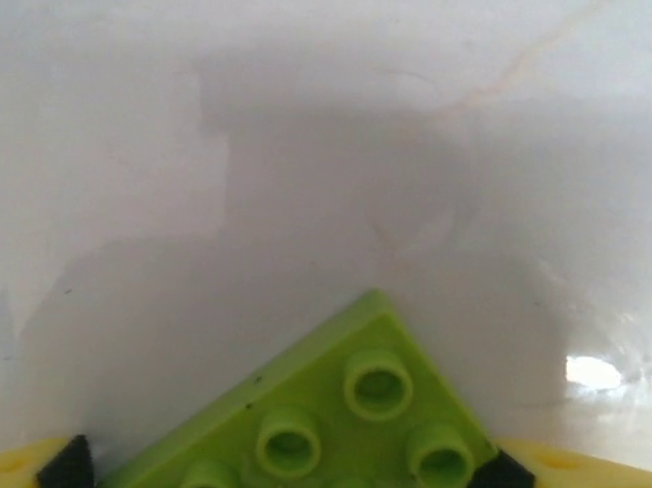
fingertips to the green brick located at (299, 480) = 12 mm
